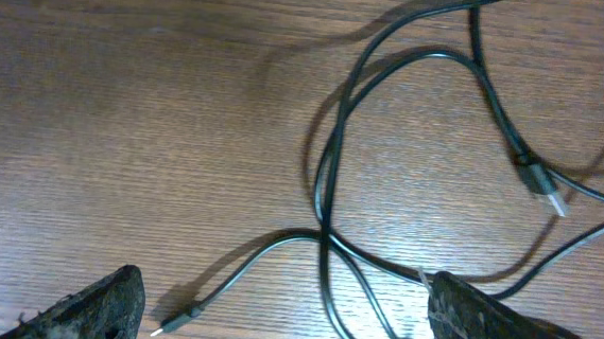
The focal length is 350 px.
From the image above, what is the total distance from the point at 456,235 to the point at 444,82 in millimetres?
75

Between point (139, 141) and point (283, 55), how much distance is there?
0.076m

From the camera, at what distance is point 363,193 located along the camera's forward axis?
166 millimetres

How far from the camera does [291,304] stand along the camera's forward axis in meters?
0.172

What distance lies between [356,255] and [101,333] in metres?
0.119

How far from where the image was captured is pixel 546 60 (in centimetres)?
16.2

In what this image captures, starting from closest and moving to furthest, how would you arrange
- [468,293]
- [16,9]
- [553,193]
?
[468,293]
[16,9]
[553,193]

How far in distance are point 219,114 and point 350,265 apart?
0.313 ft

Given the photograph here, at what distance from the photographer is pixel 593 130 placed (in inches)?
6.70

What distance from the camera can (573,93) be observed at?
0.166m

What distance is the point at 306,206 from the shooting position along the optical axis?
0.164 metres

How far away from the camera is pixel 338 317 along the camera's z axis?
0.574 ft

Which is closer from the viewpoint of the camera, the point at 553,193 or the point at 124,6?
the point at 124,6

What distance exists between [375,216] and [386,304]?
4.7 cm

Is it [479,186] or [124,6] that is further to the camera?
[479,186]

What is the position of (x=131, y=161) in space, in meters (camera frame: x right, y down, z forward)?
(-0.078, -0.004, 0.154)

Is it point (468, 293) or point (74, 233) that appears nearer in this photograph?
point (468, 293)

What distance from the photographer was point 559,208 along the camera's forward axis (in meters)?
0.166

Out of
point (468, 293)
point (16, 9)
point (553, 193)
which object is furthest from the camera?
point (553, 193)

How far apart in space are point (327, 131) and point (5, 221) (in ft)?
0.506

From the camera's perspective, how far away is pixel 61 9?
141mm

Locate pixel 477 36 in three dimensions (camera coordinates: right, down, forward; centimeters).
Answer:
(7.9, -6.0, 15.6)

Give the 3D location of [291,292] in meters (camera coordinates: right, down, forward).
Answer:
(-0.005, 0.061, 0.171)
